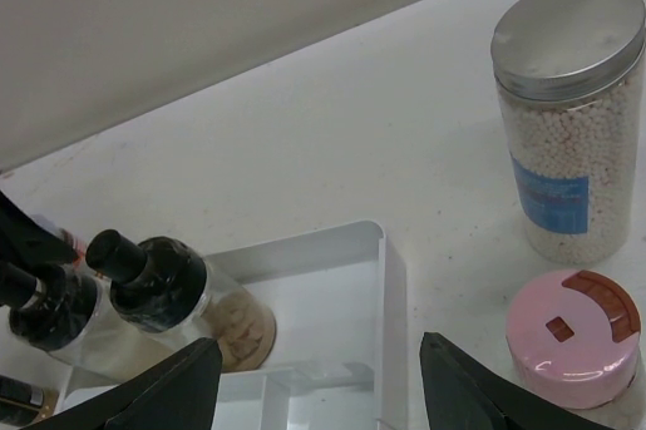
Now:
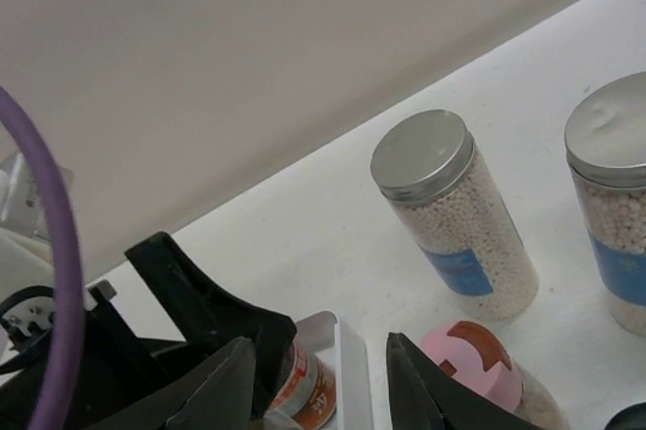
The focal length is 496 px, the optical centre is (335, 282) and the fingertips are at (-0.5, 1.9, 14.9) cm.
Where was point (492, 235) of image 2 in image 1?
[617, 163]
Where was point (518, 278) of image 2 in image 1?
[618, 221]
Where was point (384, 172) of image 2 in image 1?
[511, 54]
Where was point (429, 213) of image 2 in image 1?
[559, 122]
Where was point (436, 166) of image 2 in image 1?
[594, 59]
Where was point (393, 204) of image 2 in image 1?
[505, 99]
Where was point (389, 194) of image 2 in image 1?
[505, 84]
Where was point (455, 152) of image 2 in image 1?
[625, 44]
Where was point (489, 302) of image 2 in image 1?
[574, 243]
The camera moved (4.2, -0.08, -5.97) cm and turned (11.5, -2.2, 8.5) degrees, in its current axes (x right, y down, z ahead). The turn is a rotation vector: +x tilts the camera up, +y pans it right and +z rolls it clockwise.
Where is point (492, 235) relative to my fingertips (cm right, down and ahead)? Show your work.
Same point in image 1: (617, 163)
Lens distortion: small
Corrected for the turn = (617, 163) rotated by (-11.5, 2.2, -8.5) degrees = (619, 222)
Shift in x = 619 - 492 = 127 px
Pixels from centre = 619 - 335 = 284 px
Depth = (focal length * move right - pixels from centre * move ahead) / shift = (496 * 4.2 - 284 * (-5.97)) / 127 = (2083.2 - (-1695.48)) / 127 = 3778.68 / 127 = 29.8 cm
Right of the camera = (x - centre x) * depth / focal length = (492 - 335) * 29.8 / 496 = 9.4 cm
Down from the camera = (y - centre y) * depth / focal length = (235 - 282) * 29.8 / 496 = -2.8 cm
Offset = (right, down, depth) - fingertips = (9.4, -2.8, 29.8) - (-0.5, 1.9, 14.9) = (9.9, -4.7, 14.9) cm
Between the fingers? no
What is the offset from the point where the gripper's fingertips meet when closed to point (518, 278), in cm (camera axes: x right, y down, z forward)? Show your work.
Same point in image 1: (618, 221)
Lens distortion: small
Corrected for the turn = (618, 221) rotated by (-11.5, 2.2, -8.5) degrees = (635, 277)
Shift in x = 635 - 518 = 117 px
Pixels from centre = 635 - 335 = 300 px
Depth = (focal length * move right - pixels from centre * move ahead) / shift = (496 * 4.2 - 300 * (-5.97)) / 117 = (2083.2 - (-1791)) / 117 = 3874.2 / 117 = 33.1 cm
Right of the camera = (x - centre x) * depth / focal length = (518 - 335) * 33.1 / 496 = 12.2 cm
Down from the camera = (y - centre y) * depth / focal length = (278 - 282) * 33.1 / 496 = -0.3 cm
Offset = (right, down, depth) - fingertips = (12.2, -0.3, 33.1) - (-0.5, 1.9, 14.9) = (12.7, -2.2, 18.2) cm
Between the fingers? no
